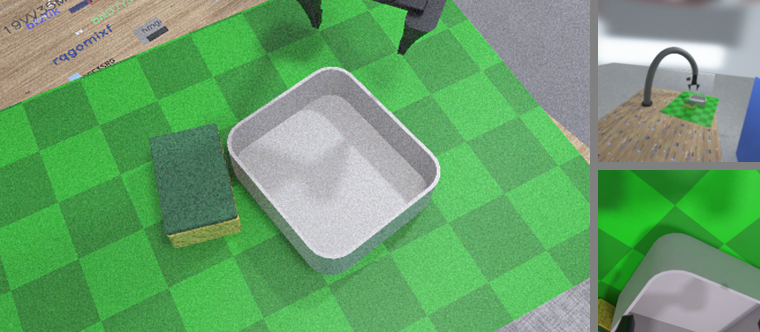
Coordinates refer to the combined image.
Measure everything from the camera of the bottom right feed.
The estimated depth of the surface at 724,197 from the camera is 16.7 cm.
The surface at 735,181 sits 15.9 cm from the camera.
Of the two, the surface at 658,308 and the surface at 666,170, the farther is the surface at 658,308.
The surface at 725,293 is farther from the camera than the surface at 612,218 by 5.9 cm.
